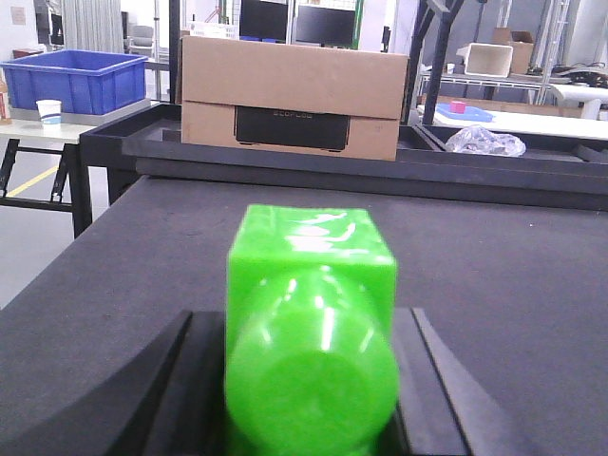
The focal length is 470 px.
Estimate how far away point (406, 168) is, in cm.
96.8
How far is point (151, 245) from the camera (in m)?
0.704
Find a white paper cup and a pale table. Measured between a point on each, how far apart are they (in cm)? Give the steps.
White paper cup: at (47, 111), depth ≈ 137.3 cm
Pale table: at (66, 131), depth ≈ 137.8 cm
Difference in the image plane ≈ 7.7 cm
Depth difference = 137.8 - 137.3 = 0.5 cm
Straight-line distance = √(difference in the image plane² + depth difference²) = √(7.7² + 0.5²) = 7.7 cm
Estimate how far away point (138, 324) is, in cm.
52.4
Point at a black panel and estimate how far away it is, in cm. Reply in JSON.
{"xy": [292, 129], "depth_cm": 96.7}
